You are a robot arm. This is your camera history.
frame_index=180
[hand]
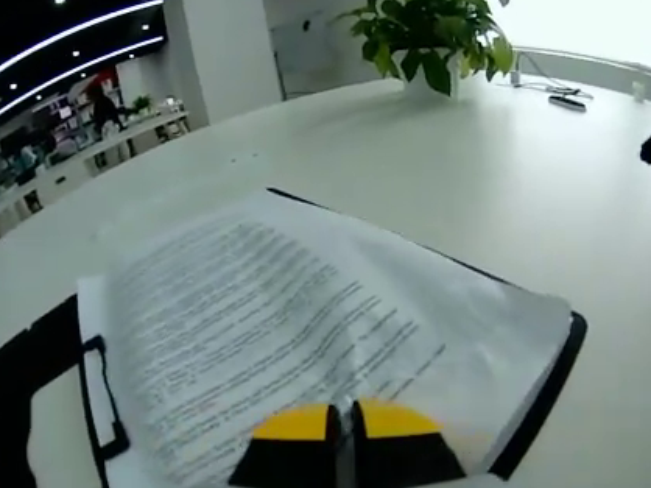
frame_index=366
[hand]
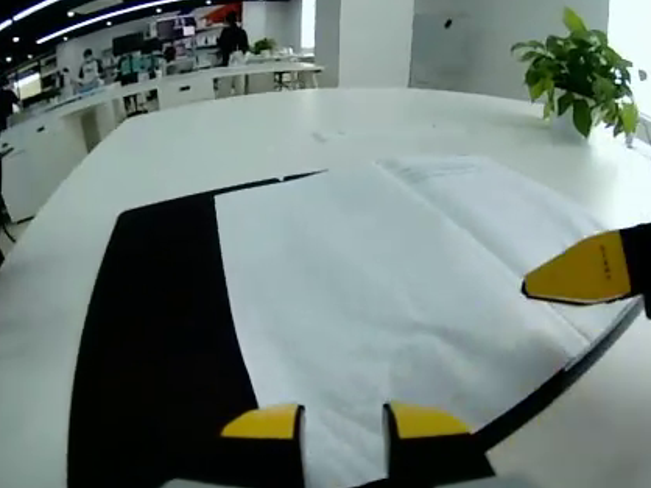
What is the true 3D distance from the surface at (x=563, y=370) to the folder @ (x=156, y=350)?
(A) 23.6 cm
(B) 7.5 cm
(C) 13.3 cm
A
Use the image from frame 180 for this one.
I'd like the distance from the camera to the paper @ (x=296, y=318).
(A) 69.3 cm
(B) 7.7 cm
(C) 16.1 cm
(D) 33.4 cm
C
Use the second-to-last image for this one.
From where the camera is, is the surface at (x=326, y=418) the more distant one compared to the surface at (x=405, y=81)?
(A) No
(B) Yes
A
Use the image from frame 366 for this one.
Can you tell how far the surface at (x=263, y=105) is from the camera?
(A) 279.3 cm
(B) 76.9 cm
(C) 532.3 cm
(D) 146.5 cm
B
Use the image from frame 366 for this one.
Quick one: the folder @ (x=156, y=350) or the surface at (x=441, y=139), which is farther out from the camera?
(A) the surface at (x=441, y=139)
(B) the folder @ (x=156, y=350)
A
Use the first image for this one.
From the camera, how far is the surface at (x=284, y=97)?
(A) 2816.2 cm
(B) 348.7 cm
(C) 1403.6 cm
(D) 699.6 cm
B
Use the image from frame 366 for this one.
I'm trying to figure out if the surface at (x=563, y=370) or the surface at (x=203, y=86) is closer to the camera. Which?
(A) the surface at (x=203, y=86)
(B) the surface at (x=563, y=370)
B
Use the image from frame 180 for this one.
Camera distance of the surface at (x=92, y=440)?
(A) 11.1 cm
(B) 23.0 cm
A
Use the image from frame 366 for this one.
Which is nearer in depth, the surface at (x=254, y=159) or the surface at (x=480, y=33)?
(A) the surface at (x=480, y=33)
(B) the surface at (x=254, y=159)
B
